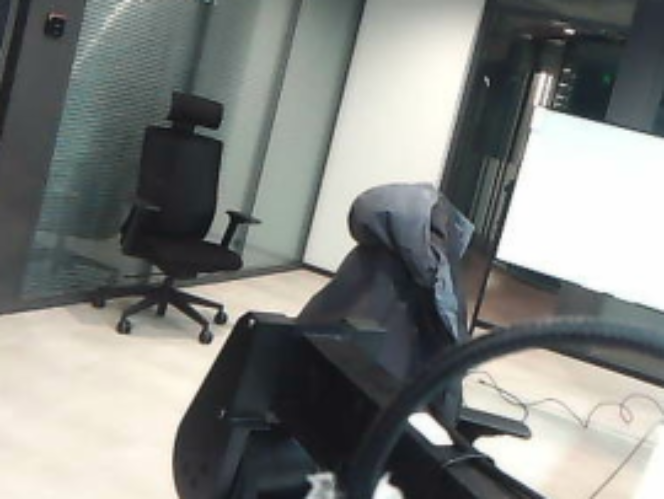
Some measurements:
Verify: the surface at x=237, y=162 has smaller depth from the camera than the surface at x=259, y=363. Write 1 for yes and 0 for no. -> 0
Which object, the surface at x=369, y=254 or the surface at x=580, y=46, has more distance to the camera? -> surface at x=580, y=46
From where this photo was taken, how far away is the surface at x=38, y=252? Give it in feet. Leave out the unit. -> 11.1
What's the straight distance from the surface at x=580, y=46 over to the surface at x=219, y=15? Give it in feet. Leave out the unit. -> 6.9
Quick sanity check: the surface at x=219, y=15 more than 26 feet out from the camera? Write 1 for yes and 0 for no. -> 0
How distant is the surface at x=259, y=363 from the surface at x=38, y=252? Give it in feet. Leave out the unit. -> 10.3
